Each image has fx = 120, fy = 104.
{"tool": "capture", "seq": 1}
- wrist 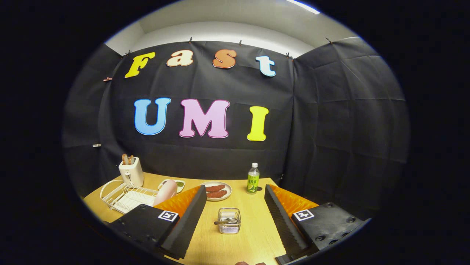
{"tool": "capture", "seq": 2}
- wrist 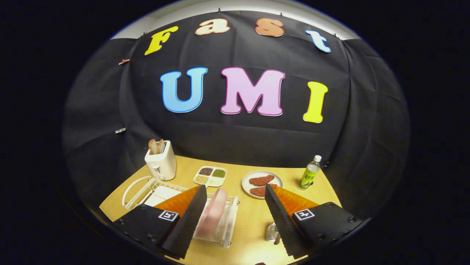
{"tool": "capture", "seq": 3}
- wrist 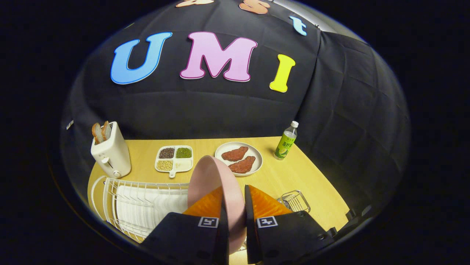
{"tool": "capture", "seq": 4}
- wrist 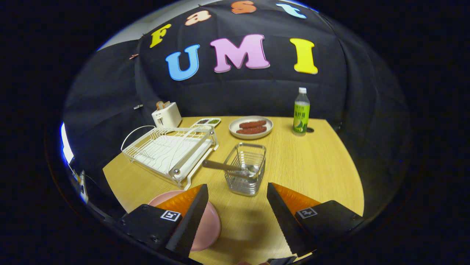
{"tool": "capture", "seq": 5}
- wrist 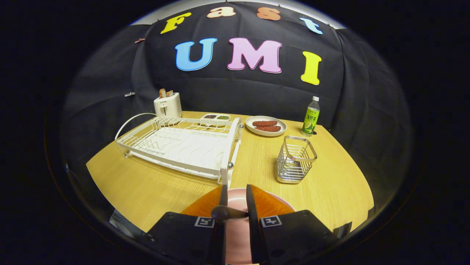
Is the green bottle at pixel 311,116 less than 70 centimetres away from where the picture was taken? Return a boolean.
True
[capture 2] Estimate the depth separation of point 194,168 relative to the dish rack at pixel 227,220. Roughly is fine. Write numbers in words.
Thirty-one centimetres
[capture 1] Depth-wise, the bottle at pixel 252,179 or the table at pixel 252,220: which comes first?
The table
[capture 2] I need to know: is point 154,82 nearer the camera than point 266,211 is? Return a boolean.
False
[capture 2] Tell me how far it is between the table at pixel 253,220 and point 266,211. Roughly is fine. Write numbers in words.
Seven centimetres
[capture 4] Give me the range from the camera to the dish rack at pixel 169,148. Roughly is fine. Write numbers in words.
Forty-eight centimetres
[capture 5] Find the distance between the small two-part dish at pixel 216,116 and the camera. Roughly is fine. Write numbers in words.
Sixty-four centimetres
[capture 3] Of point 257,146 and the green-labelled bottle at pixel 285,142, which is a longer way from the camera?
Point 257,146
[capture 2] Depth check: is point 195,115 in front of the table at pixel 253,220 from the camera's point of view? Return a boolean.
False
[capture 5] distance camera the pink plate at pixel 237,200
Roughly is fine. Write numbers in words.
Twenty-two centimetres
